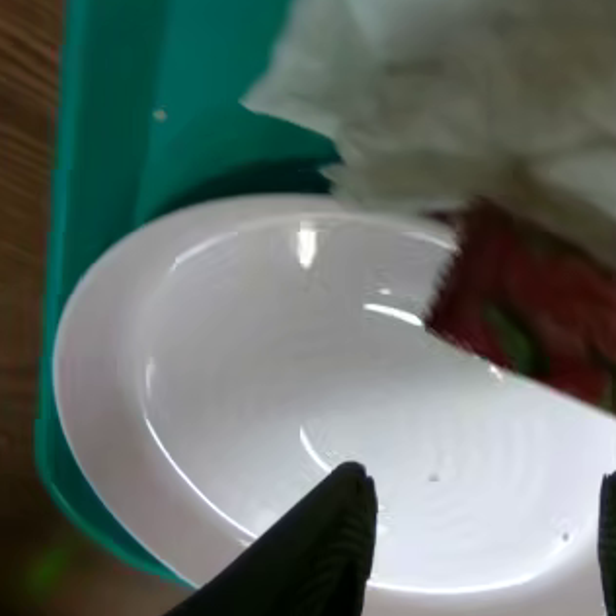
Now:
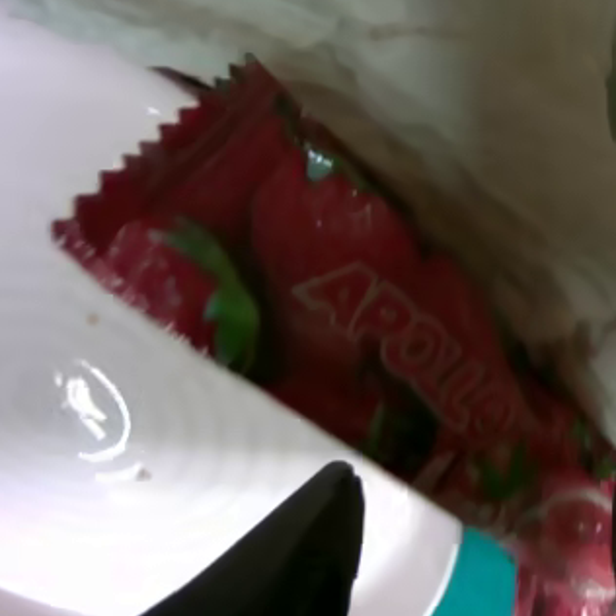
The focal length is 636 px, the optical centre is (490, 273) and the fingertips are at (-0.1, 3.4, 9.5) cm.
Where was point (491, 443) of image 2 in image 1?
out of view
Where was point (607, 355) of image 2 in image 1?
out of view
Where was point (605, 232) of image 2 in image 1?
out of view
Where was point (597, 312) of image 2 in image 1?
out of view
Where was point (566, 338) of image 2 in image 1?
out of view
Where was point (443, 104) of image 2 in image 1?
[594, 187]
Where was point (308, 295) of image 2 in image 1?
[551, 324]
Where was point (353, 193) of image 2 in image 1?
[555, 254]
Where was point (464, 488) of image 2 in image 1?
out of view
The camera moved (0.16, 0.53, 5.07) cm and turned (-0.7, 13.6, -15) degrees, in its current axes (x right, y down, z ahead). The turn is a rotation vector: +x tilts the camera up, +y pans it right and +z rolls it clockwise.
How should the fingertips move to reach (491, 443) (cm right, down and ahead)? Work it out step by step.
Match in image 1: out of view, so can't triangulate
Estimated depth ≈ 8.7 cm
Right of the camera = (x − centre x) × depth / focal length = (491 − 490) × 8.7 / 636 = 0.0 cm
Down from the camera = (y − centre y) × depth / focal length = (443 − 273) × 8.7 / 636 = 2.3 cm
From the fingertips = (right, down, depth) − fingertips = (0.0, 2.3, 8.7) − (-0.1, 3.4, 9.5) = (0.1, -1.1, -0.8) cm
Between the fingers? maybe
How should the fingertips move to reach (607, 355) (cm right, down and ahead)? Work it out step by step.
Match in image 1: out of view, so can't triangulate
Estimated depth ≈ 9.2 cm
Right of the camera = (x − centre x) × depth / focal length = (607 − 490) × 9.2 / 636 = 1.7 cm
Down from the camera = (y − centre y) × depth / focal length = (355 − 273) × 9.2 / 636 = 1.2 cm
From the fingertips = (right, down, depth) − fingertips = (1.7, 1.2, 9.2) − (-0.1, 3.4, 9.5) = (1.8, -2.2, -0.3) cm
Between the fingers? no
